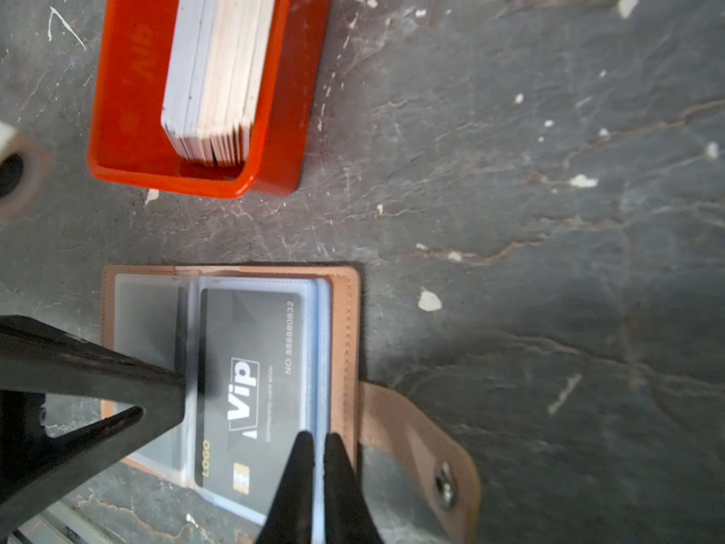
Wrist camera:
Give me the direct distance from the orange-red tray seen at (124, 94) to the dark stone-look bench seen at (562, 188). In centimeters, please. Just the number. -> 17.7
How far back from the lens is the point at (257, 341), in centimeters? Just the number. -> 12.3
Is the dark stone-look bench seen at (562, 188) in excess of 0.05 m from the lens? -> Yep
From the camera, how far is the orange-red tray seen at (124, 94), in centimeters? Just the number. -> 12.4
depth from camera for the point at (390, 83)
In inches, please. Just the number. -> 4.7
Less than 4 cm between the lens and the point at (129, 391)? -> Nope
